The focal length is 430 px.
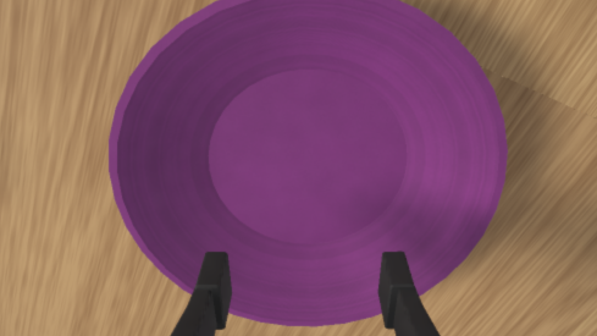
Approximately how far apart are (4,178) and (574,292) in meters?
0.275

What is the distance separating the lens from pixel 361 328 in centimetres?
23.1

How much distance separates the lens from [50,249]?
20.5cm

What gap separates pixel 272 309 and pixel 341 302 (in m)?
0.031

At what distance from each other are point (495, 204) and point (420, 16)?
0.260 ft

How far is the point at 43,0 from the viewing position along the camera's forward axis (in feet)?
0.492

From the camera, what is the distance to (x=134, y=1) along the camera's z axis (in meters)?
0.150

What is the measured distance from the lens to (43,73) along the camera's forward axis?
16.3cm

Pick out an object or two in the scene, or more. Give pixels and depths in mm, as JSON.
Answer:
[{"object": "plate", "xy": [308, 149], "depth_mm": 174}]

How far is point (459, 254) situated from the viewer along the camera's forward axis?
17.6cm

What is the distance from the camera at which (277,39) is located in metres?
0.144

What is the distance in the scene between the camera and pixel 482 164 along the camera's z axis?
0.158m

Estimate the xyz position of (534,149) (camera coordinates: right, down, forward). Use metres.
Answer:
(0.099, -0.008, 0.177)

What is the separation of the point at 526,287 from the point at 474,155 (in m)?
0.100

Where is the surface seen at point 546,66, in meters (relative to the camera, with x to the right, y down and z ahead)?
(0.095, -0.039, 0.160)
